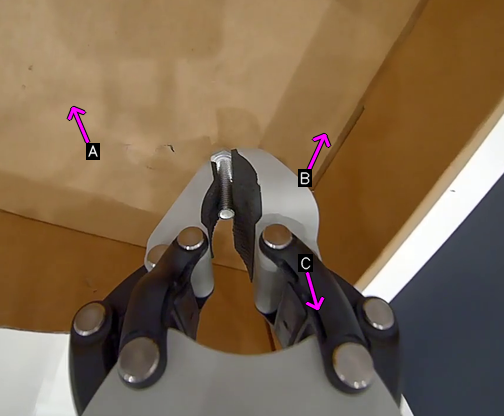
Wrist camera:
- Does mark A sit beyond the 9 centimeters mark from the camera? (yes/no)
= Yes.
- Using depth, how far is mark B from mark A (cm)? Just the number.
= 12.7
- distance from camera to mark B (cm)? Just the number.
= 15.2
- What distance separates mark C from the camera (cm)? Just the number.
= 7.2
